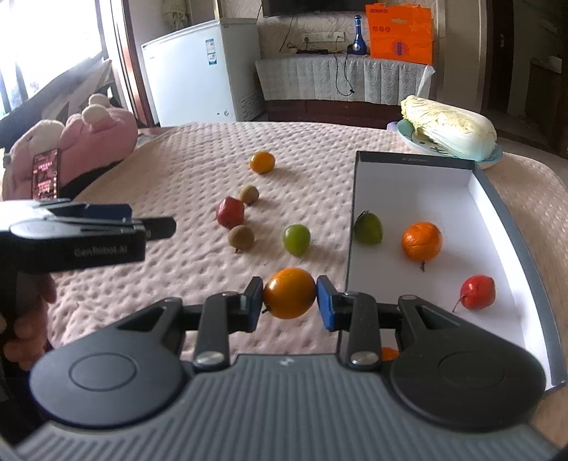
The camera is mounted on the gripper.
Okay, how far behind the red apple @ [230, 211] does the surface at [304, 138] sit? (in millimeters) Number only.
193
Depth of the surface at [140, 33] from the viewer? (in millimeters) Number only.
1639
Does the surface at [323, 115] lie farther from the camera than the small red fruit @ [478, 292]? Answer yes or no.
Yes.
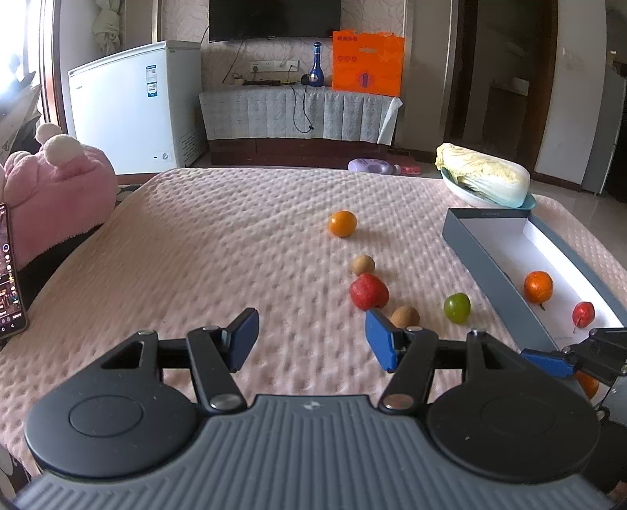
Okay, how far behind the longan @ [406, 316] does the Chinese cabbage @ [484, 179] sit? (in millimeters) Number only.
218
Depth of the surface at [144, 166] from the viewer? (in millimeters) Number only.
1589
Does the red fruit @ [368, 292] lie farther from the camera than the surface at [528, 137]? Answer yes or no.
No.
